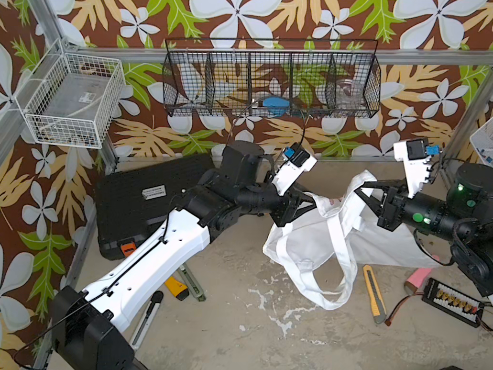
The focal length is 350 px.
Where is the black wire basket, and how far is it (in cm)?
(316, 78), 99.3 cm
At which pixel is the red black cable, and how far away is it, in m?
(400, 302), 0.909 m
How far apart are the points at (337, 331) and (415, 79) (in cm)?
73.9
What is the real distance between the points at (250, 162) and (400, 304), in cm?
61.1
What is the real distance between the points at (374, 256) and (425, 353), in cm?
25.2
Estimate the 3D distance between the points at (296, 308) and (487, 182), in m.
0.577
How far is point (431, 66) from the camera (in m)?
0.998
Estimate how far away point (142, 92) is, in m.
1.062
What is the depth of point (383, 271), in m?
0.967
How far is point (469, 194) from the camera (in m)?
0.473
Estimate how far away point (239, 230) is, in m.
1.060
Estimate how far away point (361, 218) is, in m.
0.637
